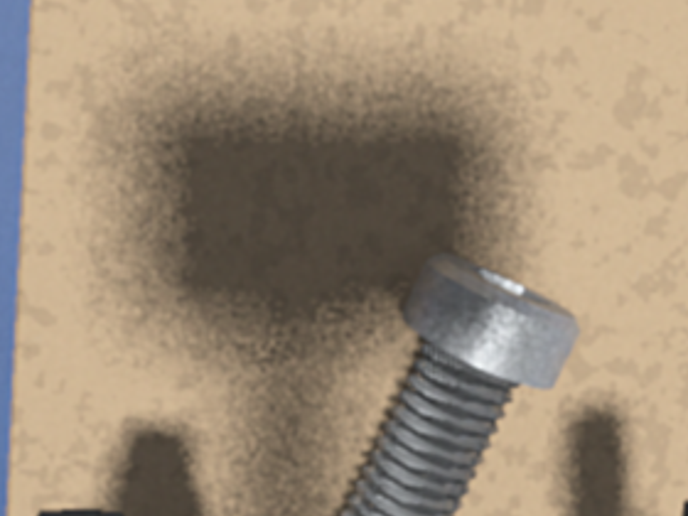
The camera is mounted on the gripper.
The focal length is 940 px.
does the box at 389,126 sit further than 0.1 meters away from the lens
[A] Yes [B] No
A
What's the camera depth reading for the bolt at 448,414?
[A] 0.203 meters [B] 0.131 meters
B
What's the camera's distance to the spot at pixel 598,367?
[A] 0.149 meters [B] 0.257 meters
A
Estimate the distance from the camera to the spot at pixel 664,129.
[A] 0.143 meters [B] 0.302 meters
A
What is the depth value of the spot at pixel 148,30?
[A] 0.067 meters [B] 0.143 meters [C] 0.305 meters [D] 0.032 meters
B
